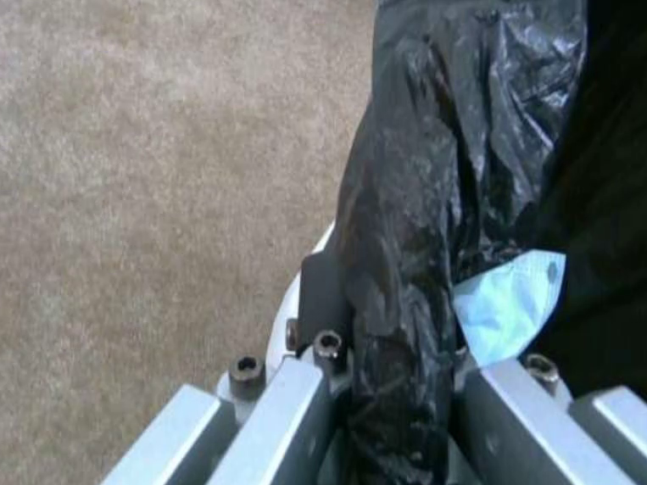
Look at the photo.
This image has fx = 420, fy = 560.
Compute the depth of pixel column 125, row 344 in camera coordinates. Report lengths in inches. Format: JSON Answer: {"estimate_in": 15}
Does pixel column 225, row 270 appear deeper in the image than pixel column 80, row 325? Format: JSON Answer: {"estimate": true}
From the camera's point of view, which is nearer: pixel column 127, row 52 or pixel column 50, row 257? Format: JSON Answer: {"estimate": "pixel column 50, row 257"}
